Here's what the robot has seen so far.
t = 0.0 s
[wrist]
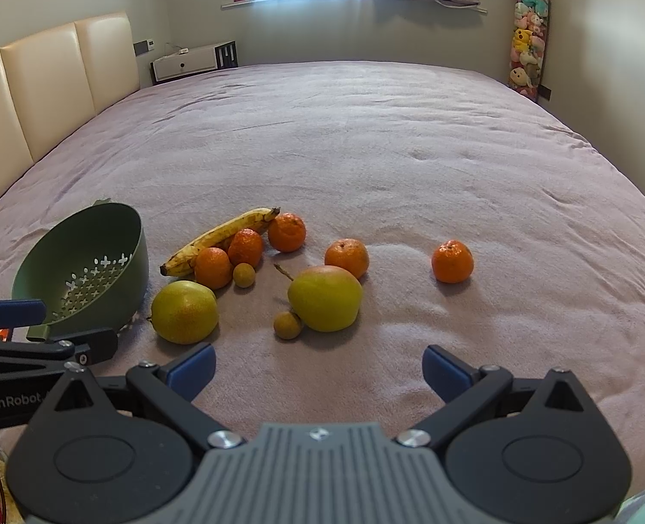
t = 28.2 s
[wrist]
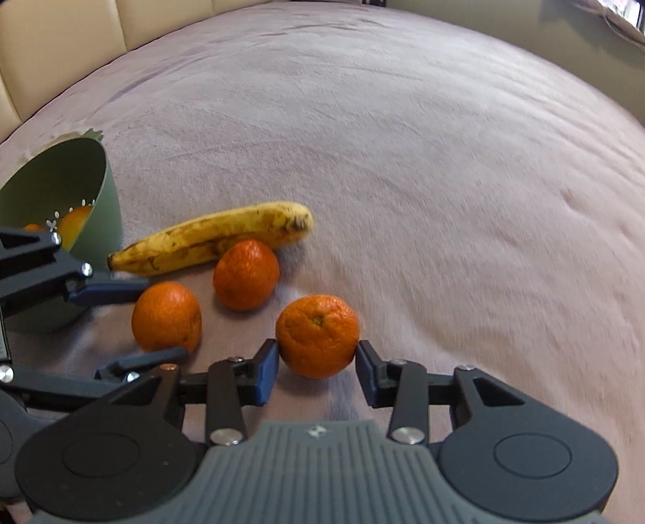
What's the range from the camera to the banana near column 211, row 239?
Somewhere near 8.5 inches.
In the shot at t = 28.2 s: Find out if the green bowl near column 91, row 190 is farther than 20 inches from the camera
no
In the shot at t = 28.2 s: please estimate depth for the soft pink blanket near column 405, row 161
The camera is 12.0 inches from the soft pink blanket near column 405, row 161.
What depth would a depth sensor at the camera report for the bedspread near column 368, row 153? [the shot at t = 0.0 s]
Estimated at 22.3 inches.
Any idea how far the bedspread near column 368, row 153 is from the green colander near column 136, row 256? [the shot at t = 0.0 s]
17.1 inches
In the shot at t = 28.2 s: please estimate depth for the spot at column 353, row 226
Looks like 9.8 inches.
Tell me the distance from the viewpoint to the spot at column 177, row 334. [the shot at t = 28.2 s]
Roughly 6.3 inches.
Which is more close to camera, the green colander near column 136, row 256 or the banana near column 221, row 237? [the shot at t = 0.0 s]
the green colander
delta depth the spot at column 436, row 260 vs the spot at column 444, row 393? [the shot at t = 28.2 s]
Looks like 5.5 inches.
